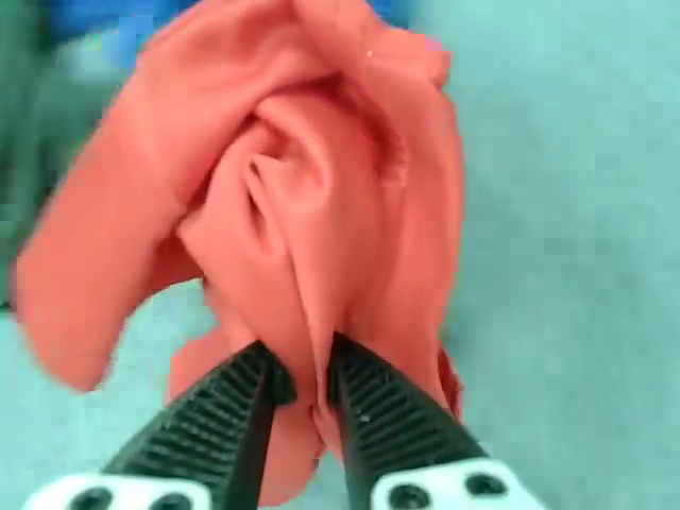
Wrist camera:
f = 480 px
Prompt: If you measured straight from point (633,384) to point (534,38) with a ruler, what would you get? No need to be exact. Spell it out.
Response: twenty-one centimetres

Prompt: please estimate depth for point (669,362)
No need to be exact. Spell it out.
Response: twenty-eight centimetres

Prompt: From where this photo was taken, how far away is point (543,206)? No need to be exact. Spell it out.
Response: twenty-eight centimetres

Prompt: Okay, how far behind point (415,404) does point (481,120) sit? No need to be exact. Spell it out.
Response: nineteen centimetres

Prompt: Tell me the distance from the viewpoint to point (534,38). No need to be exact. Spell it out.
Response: twenty-eight centimetres

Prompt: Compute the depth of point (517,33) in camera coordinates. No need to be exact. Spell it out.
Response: twenty-eight centimetres

